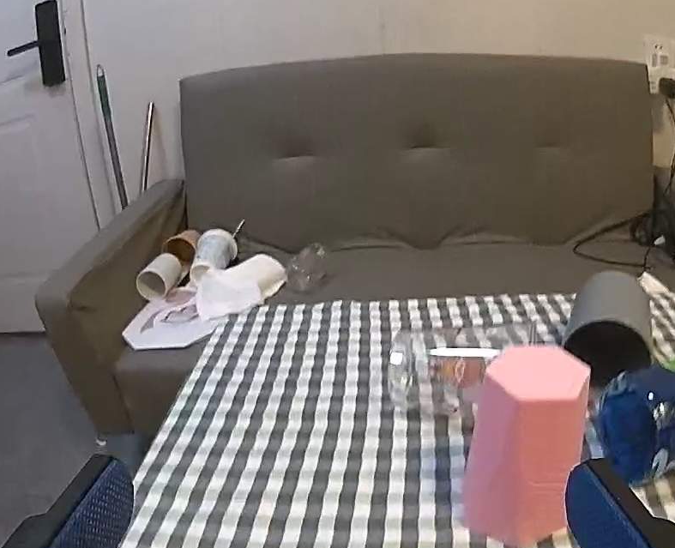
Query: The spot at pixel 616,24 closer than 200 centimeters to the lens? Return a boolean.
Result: True
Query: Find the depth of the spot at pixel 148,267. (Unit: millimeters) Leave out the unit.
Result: 1059
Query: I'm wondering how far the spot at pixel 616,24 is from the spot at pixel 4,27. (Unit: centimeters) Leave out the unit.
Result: 171
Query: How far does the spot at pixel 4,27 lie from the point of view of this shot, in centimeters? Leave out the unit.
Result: 123
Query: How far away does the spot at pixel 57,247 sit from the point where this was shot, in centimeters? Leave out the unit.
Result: 149
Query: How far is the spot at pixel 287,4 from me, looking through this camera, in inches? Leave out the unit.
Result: 47
